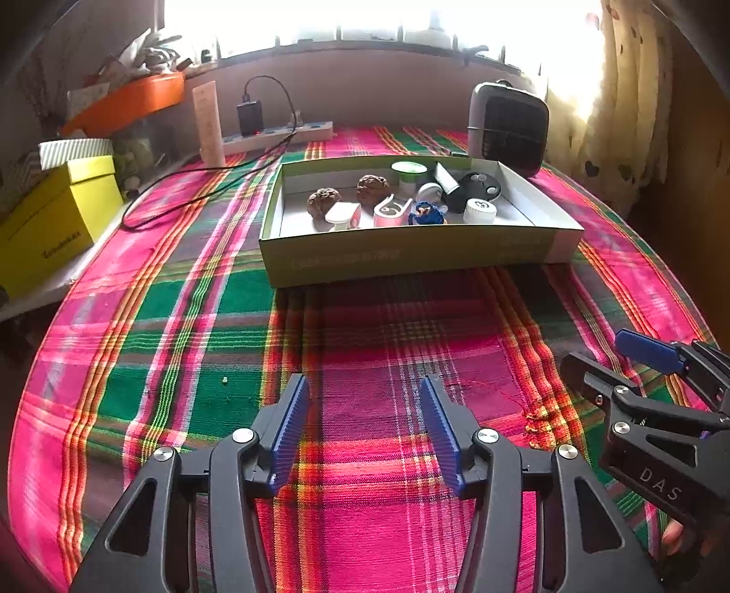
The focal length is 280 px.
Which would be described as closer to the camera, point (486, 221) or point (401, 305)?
point (401, 305)

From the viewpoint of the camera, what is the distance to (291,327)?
0.489ft

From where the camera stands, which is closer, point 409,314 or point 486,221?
point 409,314

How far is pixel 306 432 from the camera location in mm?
110

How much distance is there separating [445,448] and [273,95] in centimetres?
68.3

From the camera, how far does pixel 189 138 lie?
470 mm

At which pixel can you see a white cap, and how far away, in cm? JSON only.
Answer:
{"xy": [479, 210], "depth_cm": 20.3}

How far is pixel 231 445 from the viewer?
0.07 meters

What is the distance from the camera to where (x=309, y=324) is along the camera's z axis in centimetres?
15.1

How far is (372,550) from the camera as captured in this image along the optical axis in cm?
7.6

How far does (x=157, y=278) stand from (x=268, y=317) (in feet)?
0.39

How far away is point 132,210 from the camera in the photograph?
281 millimetres

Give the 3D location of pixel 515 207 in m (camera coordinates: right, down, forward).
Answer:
(0.160, -0.109, 0.253)

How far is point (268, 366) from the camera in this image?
5.20 inches

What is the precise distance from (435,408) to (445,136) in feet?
1.87

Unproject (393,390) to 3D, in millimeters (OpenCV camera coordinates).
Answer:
(13, 37, 124)

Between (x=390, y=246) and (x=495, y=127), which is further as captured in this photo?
(x=495, y=127)

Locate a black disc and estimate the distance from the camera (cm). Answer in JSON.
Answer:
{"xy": [479, 184], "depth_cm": 24.4}

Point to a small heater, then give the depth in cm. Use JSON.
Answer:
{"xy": [507, 127], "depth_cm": 27.7}

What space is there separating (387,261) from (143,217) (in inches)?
12.46

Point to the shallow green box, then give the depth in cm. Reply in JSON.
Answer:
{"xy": [410, 255], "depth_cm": 16.2}
